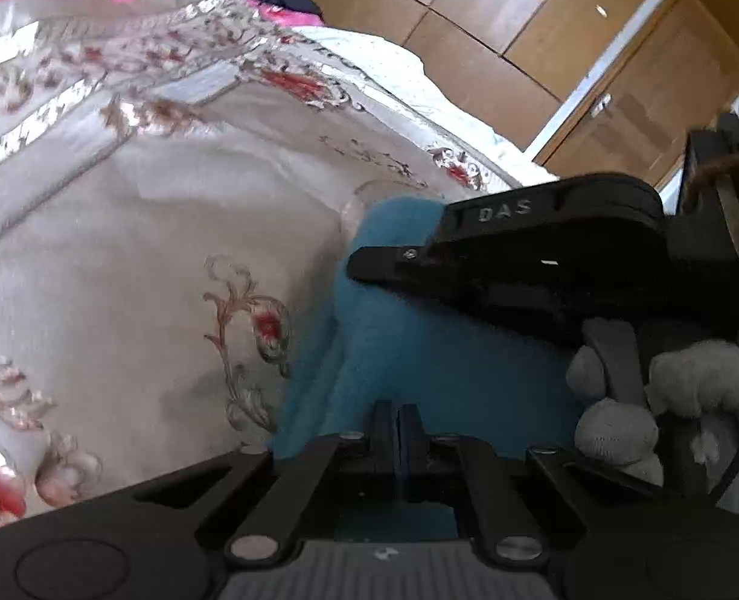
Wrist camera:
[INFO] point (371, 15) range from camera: 181.7 cm.
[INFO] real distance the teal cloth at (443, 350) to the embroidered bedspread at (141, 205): 16.9 cm.
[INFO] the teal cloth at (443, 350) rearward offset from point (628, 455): 4.9 cm.
